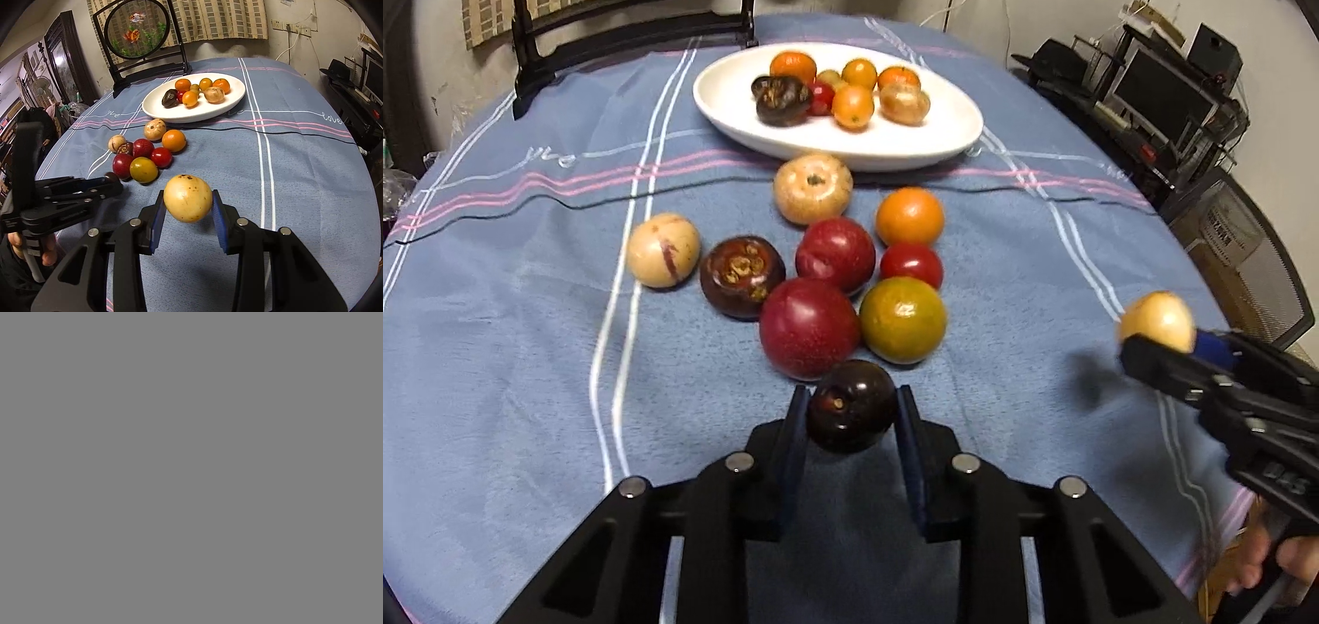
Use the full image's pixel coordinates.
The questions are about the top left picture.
**the yellow fruit at [188, 198] further than 1.6 in from cam
Write 1 for yes and 0 for no.**
1

**Which one is closer to the lens, the surface at [100, 73] or the surface at [76, 202], in this image?**
the surface at [76, 202]

**What's the as-the-crow-flies distance from the yellow fruit at [188, 198] to the surface at [237, 144]?**
around 6.1 in

**Which is further into the scene, the surface at [127, 93] or the surface at [137, 222]?**
the surface at [127, 93]

**Can you tell me which is farther away, the surface at [266, 159] or the surface at [237, 144]?**
the surface at [237, 144]

**Camera-to-surface at [272, 44] range?**
around 28.8 in

**Kindly provide the distance between the surface at [127, 93] and the surface at [266, 159].**
around 21.9 in

